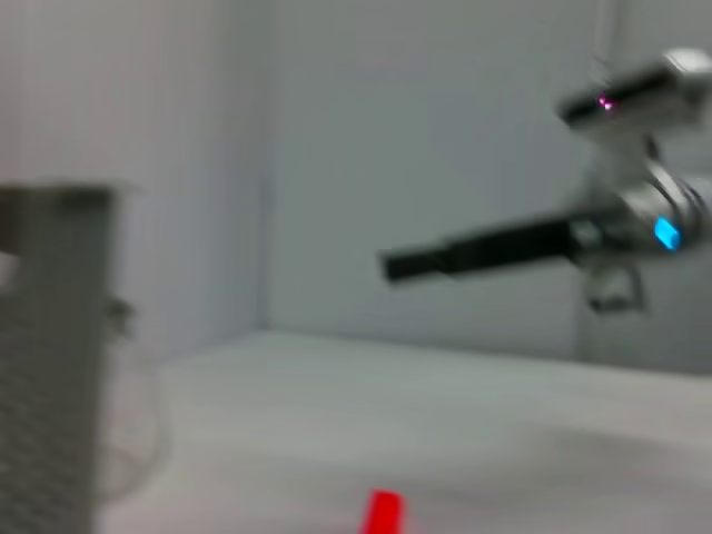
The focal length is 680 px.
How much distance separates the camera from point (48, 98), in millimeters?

About 553 millimeters.

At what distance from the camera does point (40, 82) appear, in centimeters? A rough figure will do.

About 54 centimeters.

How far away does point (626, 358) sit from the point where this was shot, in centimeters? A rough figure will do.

About 77 centimeters.

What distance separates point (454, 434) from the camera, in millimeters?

About 547 millimeters.

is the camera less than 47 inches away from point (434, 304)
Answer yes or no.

Yes.

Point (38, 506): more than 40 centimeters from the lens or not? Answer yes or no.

No.

